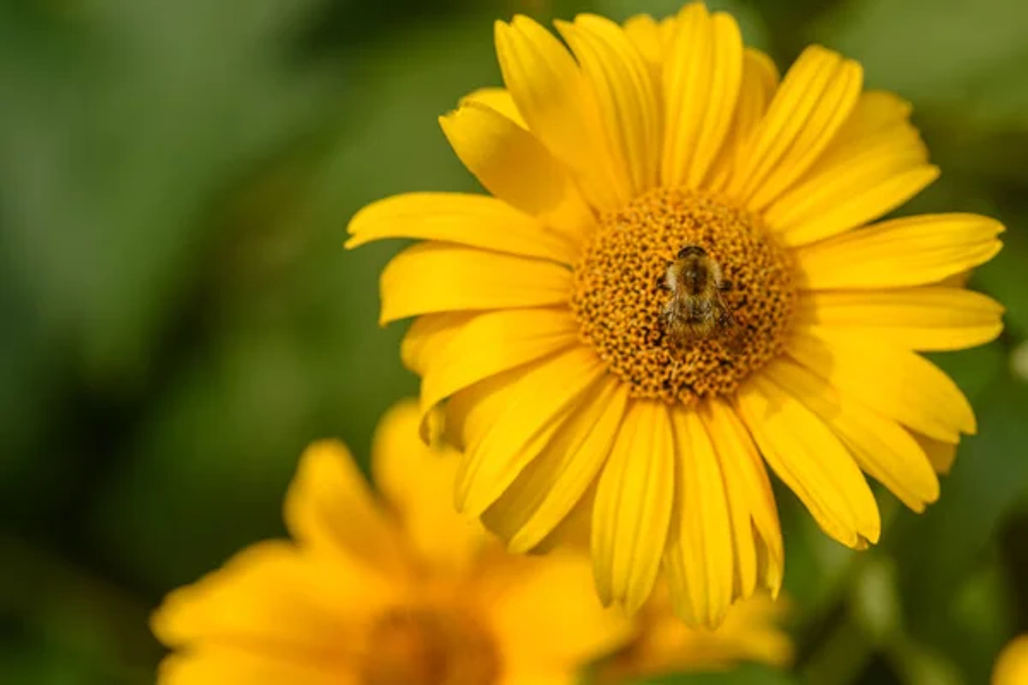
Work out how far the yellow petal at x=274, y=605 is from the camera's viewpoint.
about 24.8 centimetres
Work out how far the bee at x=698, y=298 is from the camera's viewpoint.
about 19.2 centimetres
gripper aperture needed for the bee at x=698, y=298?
about 0.7 centimetres
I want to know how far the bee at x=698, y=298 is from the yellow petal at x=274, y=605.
about 8.6 centimetres
